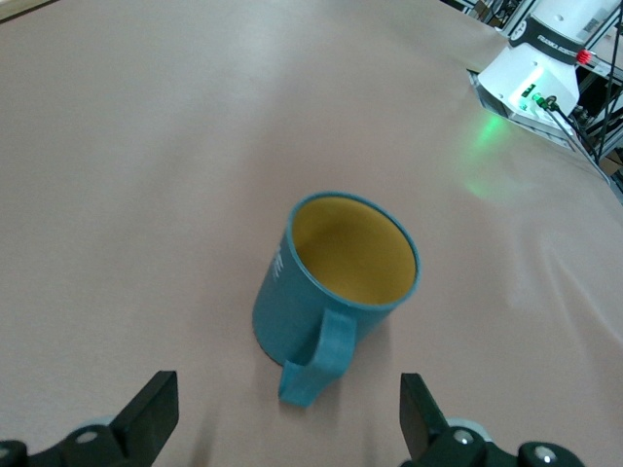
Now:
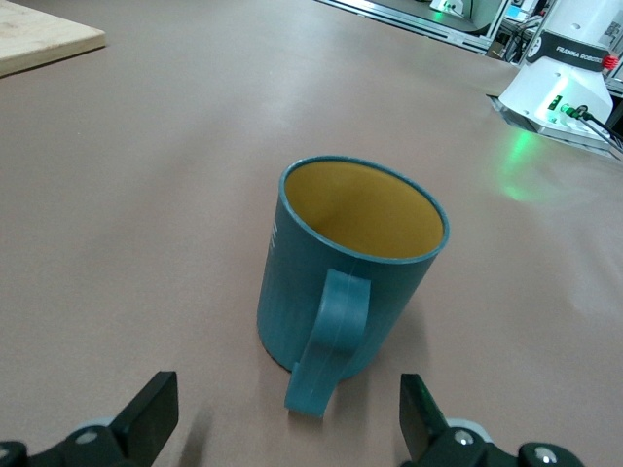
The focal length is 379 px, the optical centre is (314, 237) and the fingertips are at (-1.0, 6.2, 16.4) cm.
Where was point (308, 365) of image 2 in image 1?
[305, 378]
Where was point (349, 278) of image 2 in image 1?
[341, 317]
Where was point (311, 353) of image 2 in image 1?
[310, 373]
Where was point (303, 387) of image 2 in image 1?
[297, 389]
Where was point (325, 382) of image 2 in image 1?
[315, 388]
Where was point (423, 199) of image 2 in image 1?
[401, 236]
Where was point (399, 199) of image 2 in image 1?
[381, 232]
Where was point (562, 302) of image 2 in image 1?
[501, 300]
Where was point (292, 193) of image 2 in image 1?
[295, 229]
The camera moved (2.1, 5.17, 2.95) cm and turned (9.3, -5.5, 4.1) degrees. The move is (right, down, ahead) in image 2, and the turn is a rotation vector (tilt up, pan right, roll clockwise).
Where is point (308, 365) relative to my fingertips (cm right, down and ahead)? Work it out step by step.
Same point in image 1: (305, 378)
Lens distortion: small
Without the rotation = (305, 378) rotated by (-9.3, 5.5, -4.1) degrees = (356, 453)
Parallax in y = 453 - 365 = 88 px
Pixels from centre = 453 - 237 = 216 px
Depth = (focal length × move down - pixels from centre × move ahead) / parallax = (379 × 5.17 - 216 × 2.95) / 88 = (1959.43 - 637.2) / 88 = 1322.23 / 88 = 15.0 cm
Right of the camera = (x - centre x) × depth / focal length = (308 - 314) × 15.0 / 379 = -0.2 cm
Down from the camera = (y - centre y) × depth / focal length = (365 - 237) × 15.0 / 379 = 5.1 cm
From the fingertips = (right, down, depth) - fingertips = (-0.2, 5.1, 15.0) - (-1.0, 6.2, 16.4) = (0.8, -1.1, -1.4) cm
Would the fingertips close on that exact spot? maybe
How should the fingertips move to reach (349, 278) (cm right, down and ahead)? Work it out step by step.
Same point in image 1: (341, 317)
Lens distortion: small
Without the rotation = (341, 317) rotated by (-9.3, 5.5, -4.1) degrees = (389, 382)
Parallax in y = 382 - 278 = 104 px
Pixels from centre = 382 - 237 = 145 px
Depth = (focal length × move down - pixels from centre × move ahead) / parallax = (379 × 5.17 - 145 × 2.95) / 104 = (1959.43 - 427.75) / 104 = 1531.68 / 104 = 14.7 cm
Right of the camera = (x - centre x) × depth / focal length = (349 - 314) × 14.7 / 379 = 1.4 cm
Down from the camera = (y - centre y) × depth / focal length = (278 - 237) × 14.7 / 379 = 1.6 cm
From the fingertips = (right, down, depth) - fingertips = (1.4, 1.6, 14.7) - (-1.0, 6.2, 16.4) = (2.4, -4.6, -1.7) cm
Would the fingertips close on that exact spot? no
